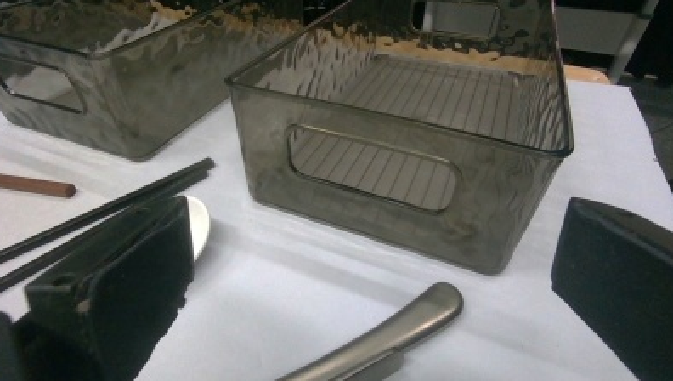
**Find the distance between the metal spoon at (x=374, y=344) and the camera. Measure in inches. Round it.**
Around 6 in

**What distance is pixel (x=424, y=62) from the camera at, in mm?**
Around 390 mm

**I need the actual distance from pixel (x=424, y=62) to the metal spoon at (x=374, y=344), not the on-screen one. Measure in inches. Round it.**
Around 13 in

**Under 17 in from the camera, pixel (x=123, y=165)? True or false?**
True

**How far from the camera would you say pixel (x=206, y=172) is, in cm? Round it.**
Around 25 cm

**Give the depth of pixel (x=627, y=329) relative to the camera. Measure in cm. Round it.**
Around 7 cm

